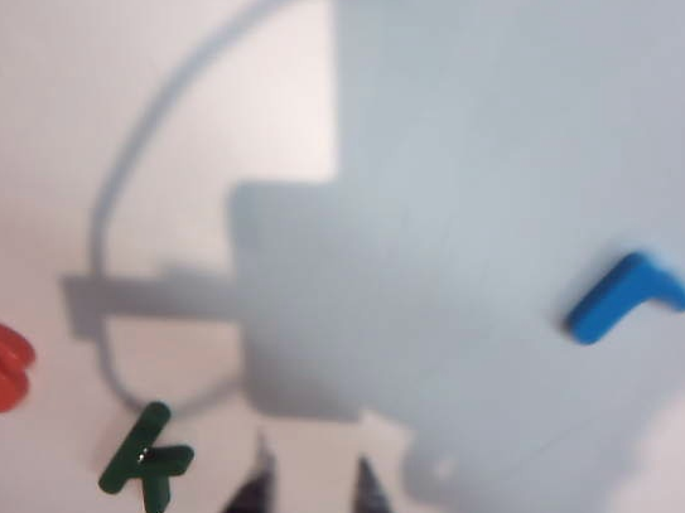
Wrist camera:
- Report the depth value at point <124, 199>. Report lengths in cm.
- Estimated at 13.3 cm.
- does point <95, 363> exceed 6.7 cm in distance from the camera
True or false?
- true
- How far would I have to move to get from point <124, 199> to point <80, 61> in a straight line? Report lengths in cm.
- I'd say 3.0 cm.
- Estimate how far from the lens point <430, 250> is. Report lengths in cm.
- Roughly 13.0 cm from the viewpoint.
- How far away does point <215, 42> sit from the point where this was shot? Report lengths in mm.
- Roughly 116 mm.
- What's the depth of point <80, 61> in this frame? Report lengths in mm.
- 121 mm from the camera.
